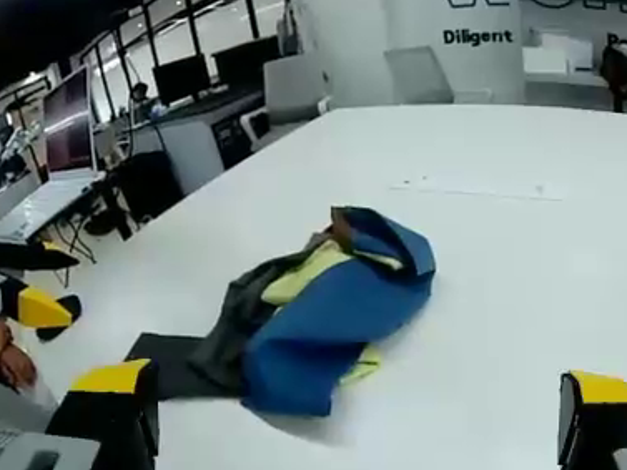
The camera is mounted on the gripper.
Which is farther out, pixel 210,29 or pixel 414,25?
Pixel 210,29
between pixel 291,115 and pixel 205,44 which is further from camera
Pixel 205,44
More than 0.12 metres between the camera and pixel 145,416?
No
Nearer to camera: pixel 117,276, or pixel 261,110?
Pixel 117,276
